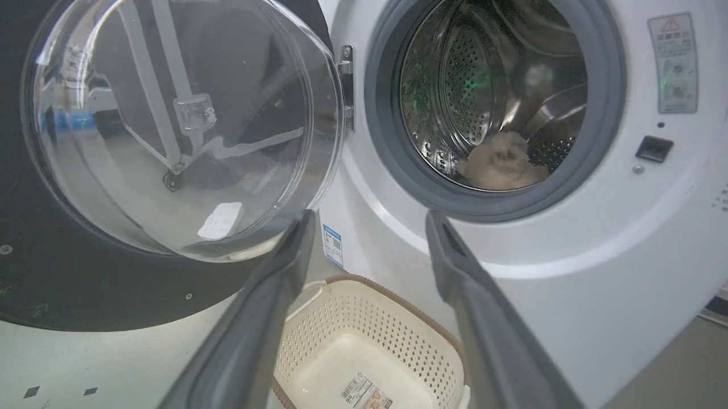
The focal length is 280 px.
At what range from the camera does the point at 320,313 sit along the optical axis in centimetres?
55.1

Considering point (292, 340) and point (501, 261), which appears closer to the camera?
point (501, 261)

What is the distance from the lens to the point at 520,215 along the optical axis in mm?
362

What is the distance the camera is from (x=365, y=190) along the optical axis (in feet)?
1.807

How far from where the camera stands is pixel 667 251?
0.818 feet

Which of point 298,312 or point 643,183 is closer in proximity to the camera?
point 643,183

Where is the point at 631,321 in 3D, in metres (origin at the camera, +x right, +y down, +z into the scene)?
(0.300, 0.133, 0.294)

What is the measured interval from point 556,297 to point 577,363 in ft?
0.347

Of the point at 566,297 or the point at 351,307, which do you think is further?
the point at 351,307

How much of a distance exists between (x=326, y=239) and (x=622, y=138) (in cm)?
60.7

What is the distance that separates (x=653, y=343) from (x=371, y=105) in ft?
1.558

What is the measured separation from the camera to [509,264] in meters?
0.393

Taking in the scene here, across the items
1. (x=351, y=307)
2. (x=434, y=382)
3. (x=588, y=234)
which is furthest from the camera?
(x=351, y=307)

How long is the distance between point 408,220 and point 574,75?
17.84 inches

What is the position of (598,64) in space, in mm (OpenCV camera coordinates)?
(220, -128, 247)

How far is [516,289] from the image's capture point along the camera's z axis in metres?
0.383

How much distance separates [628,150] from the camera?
0.848 ft

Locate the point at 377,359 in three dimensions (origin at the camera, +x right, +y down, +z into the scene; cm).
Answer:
(3.3, 31.7, 55.5)

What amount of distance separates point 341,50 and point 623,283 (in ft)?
1.638

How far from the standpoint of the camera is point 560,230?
332 mm

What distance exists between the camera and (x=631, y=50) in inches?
9.10

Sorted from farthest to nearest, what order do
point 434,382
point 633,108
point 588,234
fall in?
1. point 434,382
2. point 588,234
3. point 633,108

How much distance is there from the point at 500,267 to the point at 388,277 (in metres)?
0.250
